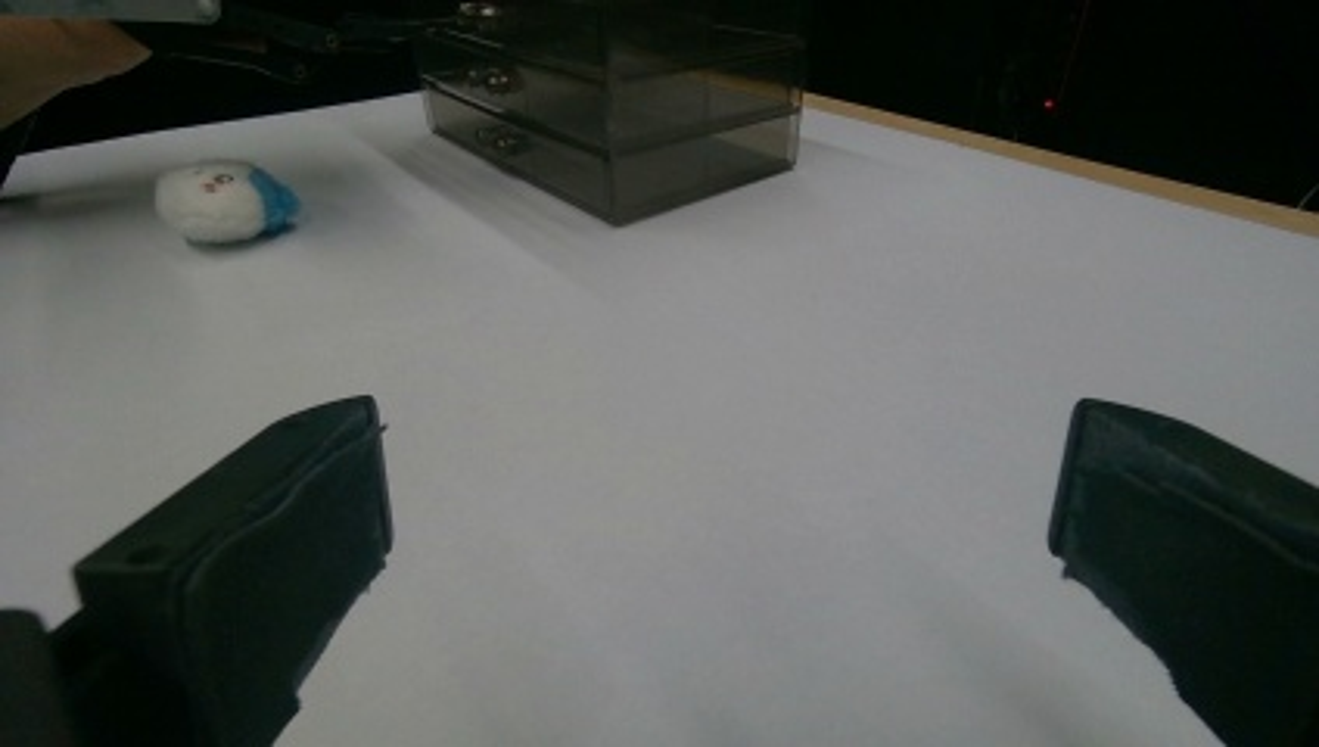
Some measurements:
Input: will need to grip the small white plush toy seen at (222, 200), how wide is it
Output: About 4.0 cm.
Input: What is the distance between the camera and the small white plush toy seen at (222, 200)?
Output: Somewhere near 31.8 cm.
